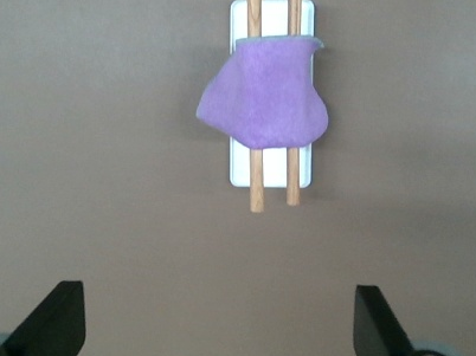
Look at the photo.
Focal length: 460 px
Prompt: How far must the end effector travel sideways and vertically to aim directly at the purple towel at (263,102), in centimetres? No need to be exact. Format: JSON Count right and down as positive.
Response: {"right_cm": 2, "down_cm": -7}

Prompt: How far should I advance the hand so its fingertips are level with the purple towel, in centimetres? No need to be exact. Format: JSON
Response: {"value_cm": 31}

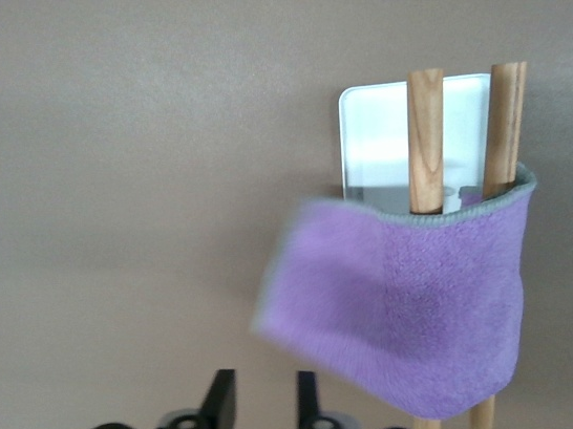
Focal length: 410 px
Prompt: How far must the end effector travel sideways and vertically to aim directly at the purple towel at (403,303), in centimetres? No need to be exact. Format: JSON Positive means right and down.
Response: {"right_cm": 6, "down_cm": -4}

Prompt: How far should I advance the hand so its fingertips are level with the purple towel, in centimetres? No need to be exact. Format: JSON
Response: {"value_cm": 3}

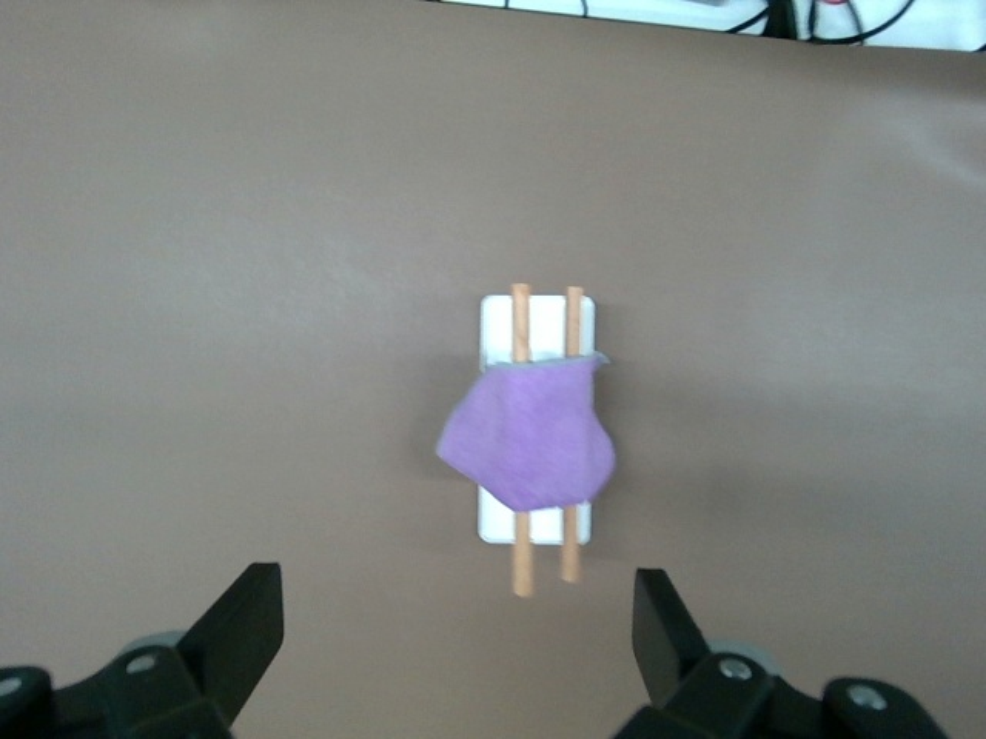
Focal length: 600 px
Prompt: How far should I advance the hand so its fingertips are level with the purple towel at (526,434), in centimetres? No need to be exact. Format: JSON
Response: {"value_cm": 28}

